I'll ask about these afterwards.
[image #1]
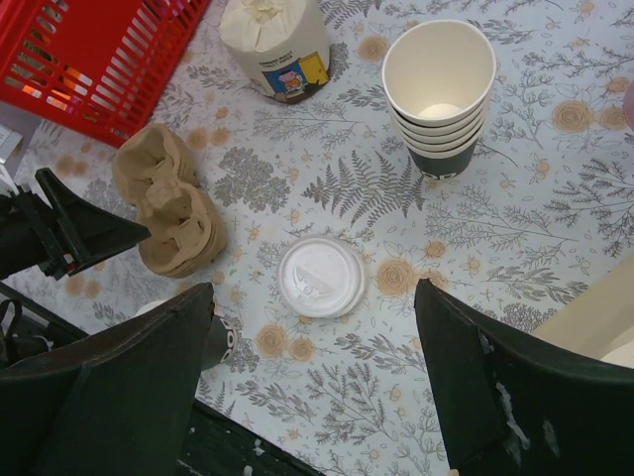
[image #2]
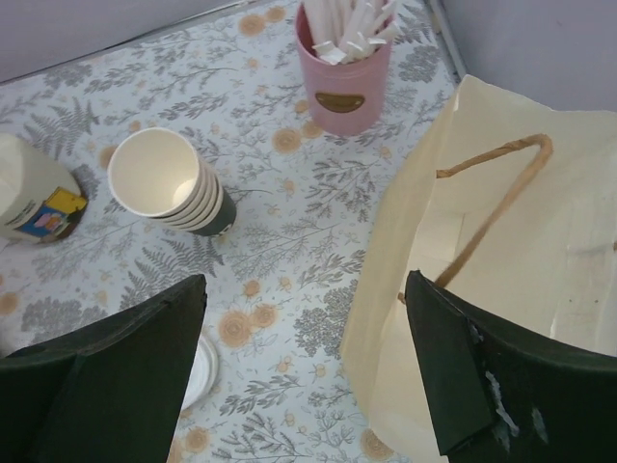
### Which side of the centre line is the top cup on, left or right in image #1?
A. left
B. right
B.

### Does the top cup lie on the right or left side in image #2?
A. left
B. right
A.

